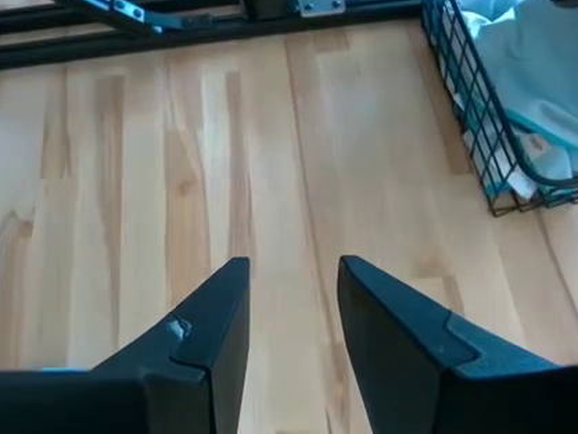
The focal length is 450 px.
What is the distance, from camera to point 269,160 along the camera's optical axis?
0.458m

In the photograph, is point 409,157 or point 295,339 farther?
point 409,157

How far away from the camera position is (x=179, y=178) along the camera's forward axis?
1.484 ft

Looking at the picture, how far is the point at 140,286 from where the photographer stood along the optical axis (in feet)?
1.355

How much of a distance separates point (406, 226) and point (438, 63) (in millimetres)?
193

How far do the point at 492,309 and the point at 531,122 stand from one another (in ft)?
0.541

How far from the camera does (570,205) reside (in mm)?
437

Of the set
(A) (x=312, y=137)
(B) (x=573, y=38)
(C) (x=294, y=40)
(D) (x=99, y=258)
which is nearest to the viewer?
(B) (x=573, y=38)

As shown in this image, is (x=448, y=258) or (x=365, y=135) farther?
(x=365, y=135)

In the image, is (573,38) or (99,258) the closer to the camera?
(573,38)

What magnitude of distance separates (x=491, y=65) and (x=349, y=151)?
0.148 metres

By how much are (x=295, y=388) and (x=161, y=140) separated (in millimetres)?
278

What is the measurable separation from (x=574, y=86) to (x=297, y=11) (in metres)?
0.282

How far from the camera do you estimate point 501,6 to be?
43.2 centimetres

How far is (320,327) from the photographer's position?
39.9 centimetres

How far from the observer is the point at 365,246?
42.5cm

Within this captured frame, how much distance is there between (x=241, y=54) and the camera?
50.7 centimetres

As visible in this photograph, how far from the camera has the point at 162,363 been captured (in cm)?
5.8

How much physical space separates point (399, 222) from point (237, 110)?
205 mm

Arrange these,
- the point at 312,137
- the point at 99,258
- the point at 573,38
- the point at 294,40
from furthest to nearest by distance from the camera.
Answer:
the point at 294,40 → the point at 312,137 → the point at 99,258 → the point at 573,38

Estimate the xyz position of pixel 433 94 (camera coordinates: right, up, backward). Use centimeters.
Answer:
(15.2, 12.9, -48.3)

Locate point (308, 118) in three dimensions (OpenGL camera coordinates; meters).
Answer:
(0.020, 0.104, -0.475)

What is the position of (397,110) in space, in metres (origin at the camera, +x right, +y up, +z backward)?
(0.113, 0.112, -0.478)
